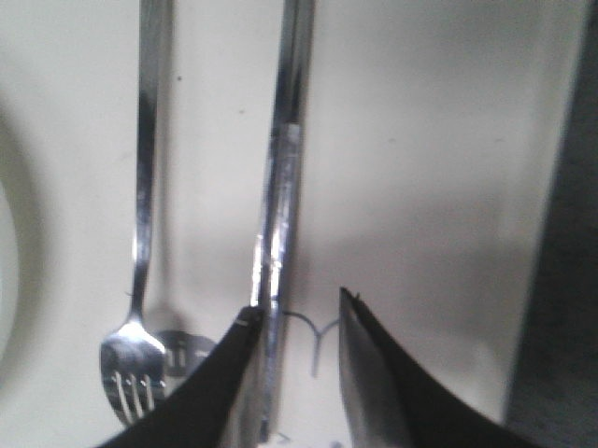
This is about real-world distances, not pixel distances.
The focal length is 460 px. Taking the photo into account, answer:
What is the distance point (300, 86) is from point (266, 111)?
0.047ft

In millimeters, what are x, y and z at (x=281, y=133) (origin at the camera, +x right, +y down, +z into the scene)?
(-5, -27, 158)

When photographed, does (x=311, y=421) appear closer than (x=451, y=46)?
No

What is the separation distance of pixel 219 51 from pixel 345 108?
0.157ft

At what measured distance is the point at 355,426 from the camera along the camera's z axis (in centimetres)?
9.9

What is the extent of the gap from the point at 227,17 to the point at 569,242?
135 mm

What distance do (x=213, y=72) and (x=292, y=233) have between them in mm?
63

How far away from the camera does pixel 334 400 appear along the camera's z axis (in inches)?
6.59

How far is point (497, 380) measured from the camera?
6.24 inches

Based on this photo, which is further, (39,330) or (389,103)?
(39,330)

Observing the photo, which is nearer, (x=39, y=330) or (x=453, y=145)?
(x=453, y=145)

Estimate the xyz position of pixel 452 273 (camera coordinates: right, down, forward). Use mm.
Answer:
(53, 20, 156)

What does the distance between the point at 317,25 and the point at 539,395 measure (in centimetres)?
14.5

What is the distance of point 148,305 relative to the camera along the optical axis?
0.567 ft

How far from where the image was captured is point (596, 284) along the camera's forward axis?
151 mm

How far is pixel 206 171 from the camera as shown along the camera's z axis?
165 mm

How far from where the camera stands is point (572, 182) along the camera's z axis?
148mm

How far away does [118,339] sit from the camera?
6.49 inches

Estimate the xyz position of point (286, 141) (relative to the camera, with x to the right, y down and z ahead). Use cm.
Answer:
(-0.3, -2.5, 15.8)

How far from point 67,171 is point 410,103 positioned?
0.126m

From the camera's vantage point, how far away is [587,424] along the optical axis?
0.513 feet
